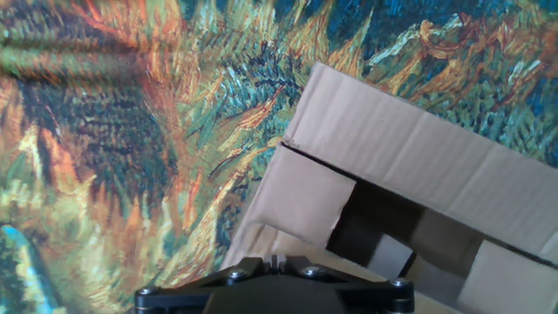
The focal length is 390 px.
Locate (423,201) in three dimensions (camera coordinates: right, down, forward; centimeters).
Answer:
(8.9, 3.0, 24.7)

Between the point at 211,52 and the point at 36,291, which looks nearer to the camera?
the point at 211,52

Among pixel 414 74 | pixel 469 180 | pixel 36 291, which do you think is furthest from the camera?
pixel 36 291

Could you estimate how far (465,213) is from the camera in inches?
9.67

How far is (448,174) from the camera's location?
23.9 cm

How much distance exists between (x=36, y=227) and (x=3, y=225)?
0.04 metres

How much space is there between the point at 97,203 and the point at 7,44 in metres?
0.18

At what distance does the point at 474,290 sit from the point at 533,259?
0.04 meters

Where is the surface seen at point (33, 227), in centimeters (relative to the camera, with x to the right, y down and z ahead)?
(-25.8, 7.7, 41.1)

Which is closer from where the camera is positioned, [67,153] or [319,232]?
[319,232]

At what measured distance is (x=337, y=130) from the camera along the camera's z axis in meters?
0.24

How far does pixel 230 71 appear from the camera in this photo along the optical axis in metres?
0.39

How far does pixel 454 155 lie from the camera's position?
0.23 m

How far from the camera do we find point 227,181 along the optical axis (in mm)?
399

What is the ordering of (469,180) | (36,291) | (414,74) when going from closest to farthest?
(469,180) < (414,74) < (36,291)

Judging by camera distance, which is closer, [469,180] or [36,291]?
[469,180]

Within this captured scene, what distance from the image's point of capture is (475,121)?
383 millimetres

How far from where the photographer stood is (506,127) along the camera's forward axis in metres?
0.38

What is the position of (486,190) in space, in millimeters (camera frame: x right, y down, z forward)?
(123, 22, 239)

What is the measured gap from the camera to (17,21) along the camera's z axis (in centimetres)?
39.2

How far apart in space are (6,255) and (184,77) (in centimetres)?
26.7

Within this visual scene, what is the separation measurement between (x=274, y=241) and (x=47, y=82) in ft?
0.99

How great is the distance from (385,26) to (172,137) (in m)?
0.24
